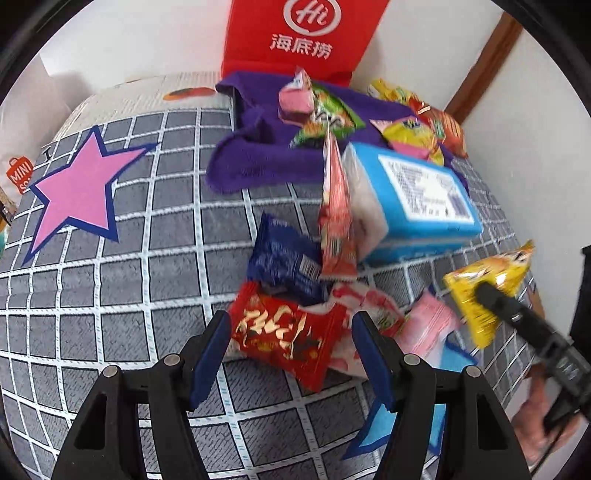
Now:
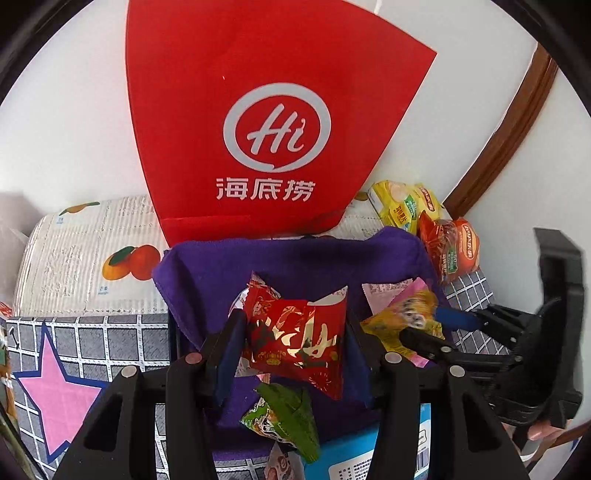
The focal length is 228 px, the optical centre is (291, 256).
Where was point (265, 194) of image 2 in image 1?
[301, 49]
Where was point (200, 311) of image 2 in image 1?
[253, 102]
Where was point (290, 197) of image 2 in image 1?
[316, 54]
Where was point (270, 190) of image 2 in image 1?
[304, 47]
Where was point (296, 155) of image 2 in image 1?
[322, 26]
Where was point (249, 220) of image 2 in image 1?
[288, 68]
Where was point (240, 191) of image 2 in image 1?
[286, 45]
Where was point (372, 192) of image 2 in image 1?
[371, 87]
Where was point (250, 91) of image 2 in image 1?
out of view
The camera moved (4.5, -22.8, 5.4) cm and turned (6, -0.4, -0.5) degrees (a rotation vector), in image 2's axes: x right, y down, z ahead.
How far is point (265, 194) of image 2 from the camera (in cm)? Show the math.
Match in image 1: (301, 49)
Lens distortion: too large to triangulate
Estimated depth ≈ 21.6 cm
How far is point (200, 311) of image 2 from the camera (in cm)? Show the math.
Match in image 1: (253, 102)
Lens distortion: too large to triangulate
Estimated depth ≈ 20.9 cm
